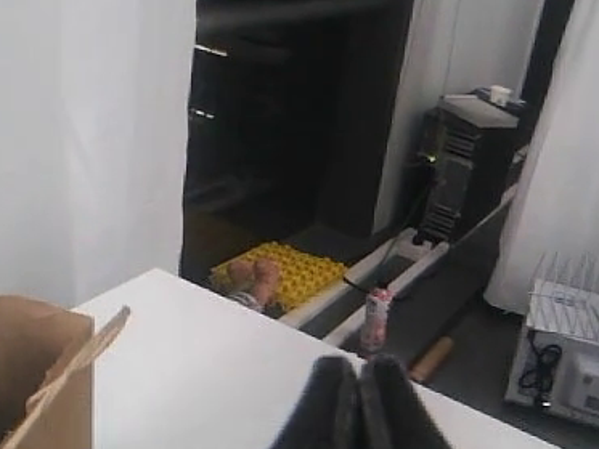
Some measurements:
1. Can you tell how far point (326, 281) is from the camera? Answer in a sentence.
The distance between the lens and point (326, 281) is 240.4 centimetres.
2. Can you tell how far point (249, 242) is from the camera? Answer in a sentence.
The distance between the lens and point (249, 242) is 259.0 centimetres.
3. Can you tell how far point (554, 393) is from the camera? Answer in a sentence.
The distance between the lens and point (554, 393) is 203.9 centimetres.
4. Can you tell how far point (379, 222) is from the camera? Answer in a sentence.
The distance between the lens and point (379, 222) is 277.0 centimetres.
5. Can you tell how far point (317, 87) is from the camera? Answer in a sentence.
The distance between the lens and point (317, 87) is 262.2 centimetres.
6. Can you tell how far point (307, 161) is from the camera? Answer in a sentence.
The distance between the lens and point (307, 161) is 274.7 centimetres.
